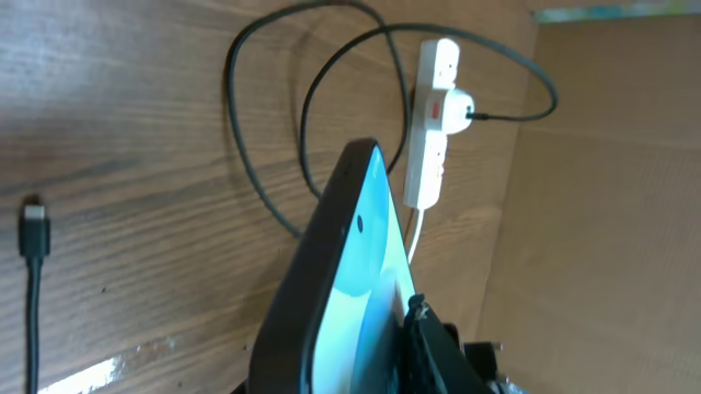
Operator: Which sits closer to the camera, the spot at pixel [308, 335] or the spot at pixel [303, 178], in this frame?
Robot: The spot at pixel [308, 335].
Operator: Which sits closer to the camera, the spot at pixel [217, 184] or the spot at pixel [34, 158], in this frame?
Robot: The spot at pixel [34, 158].
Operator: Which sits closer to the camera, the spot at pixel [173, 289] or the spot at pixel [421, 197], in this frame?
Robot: The spot at pixel [173, 289].
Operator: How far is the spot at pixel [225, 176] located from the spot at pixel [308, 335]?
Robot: 23.2cm.
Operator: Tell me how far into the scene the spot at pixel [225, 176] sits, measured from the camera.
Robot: 26.5cm.
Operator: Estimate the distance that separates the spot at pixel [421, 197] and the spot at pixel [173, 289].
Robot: 30.7cm.
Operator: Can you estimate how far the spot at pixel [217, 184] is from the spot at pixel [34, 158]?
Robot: 10.4cm.
